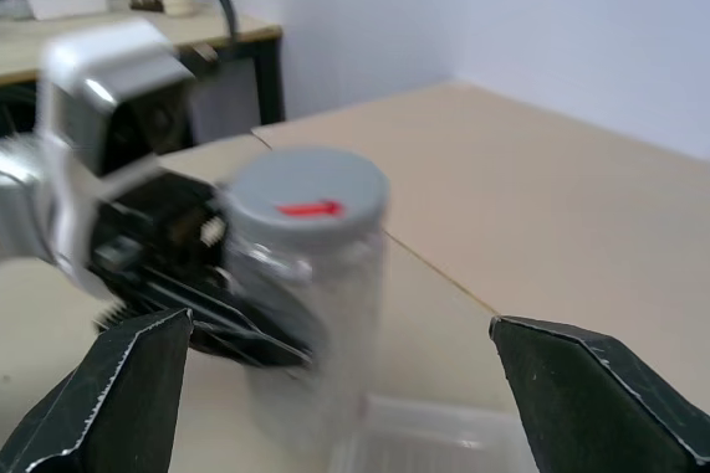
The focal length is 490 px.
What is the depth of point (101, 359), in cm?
7.1
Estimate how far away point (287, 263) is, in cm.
14.7
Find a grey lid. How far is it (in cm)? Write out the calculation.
Pixel: (313, 199)
Endpoints: (226, 198), (387, 198)
Span in pixels = 387 - 226 = 161 px
Real span ~ 4.8 cm
Depth = focal length * real span / span in pixels = 490 * 4.8 / 161 = 14.6 cm
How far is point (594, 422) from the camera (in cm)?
7.1
